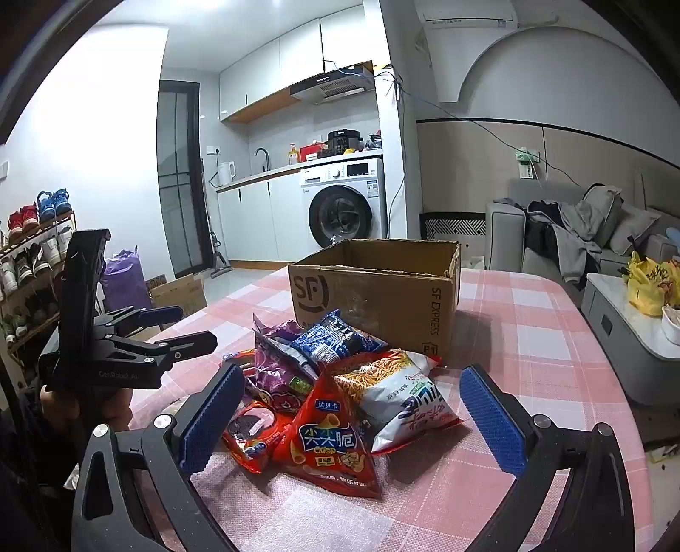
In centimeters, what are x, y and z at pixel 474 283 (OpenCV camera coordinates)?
(27.6, -2.1, 54.2)

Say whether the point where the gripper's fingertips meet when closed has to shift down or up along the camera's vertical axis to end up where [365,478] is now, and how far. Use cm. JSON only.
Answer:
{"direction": "down", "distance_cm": 10.3}

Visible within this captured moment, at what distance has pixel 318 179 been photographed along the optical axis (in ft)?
6.651

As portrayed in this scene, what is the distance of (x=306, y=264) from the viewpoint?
407 millimetres

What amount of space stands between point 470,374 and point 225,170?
129.79 inches

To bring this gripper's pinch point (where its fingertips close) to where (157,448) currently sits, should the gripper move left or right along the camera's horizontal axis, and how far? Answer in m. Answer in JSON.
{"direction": "left", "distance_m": 0.056}

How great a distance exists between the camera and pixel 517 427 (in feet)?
0.205

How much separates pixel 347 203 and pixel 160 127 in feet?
7.606

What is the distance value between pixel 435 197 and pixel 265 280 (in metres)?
2.332

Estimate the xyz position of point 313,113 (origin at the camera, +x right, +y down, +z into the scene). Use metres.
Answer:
(-0.434, -2.007, 2.379)

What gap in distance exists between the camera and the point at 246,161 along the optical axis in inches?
115.36

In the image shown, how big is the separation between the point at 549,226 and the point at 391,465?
1.695 m

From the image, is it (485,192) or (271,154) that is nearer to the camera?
(485,192)

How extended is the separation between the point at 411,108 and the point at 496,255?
166.0 centimetres

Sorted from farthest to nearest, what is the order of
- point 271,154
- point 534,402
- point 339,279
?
point 271,154 > point 339,279 > point 534,402

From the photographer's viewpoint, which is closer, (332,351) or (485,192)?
(332,351)

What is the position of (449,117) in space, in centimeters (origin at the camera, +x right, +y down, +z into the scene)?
(99.3, -178.6, 207.7)

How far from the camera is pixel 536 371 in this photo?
0.872 feet

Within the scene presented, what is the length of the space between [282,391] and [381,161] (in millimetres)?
2056

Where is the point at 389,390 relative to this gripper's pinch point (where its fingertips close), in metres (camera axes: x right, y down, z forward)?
(0.030, 0.043, 0.072)

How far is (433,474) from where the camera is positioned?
174 mm

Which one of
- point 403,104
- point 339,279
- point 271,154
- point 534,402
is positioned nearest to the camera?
point 534,402

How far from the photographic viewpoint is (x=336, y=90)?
198.7cm

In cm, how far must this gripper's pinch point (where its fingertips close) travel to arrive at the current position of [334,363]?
11.7

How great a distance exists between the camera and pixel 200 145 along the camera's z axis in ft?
7.520

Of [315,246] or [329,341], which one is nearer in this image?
[329,341]

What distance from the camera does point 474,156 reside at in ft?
7.090
